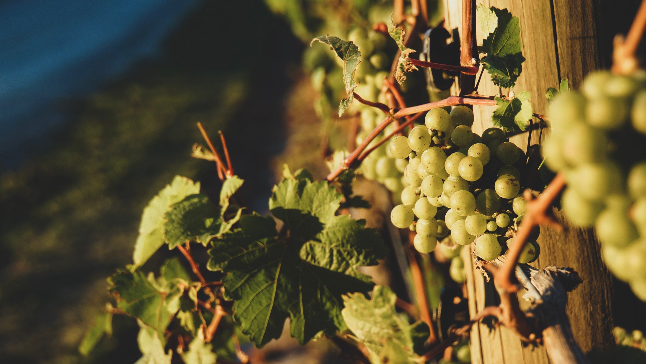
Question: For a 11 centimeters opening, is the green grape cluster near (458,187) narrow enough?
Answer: Yep.

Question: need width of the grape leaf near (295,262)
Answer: Approx. 10.1 centimeters.

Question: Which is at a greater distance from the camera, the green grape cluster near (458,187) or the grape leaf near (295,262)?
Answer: The grape leaf.

